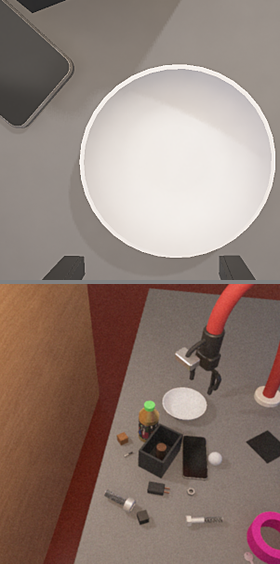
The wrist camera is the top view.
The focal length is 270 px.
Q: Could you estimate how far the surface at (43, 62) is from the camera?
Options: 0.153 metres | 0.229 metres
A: 0.229 metres
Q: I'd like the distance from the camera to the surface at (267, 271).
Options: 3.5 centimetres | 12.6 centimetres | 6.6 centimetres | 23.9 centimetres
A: 23.9 centimetres
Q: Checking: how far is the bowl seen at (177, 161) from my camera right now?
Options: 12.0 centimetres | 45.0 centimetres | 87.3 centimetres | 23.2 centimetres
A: 23.2 centimetres
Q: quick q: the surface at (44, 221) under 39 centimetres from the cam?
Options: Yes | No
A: Yes
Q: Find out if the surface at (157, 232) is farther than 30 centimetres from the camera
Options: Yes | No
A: No
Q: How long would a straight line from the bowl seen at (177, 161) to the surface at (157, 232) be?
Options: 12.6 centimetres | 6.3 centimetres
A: 6.3 centimetres
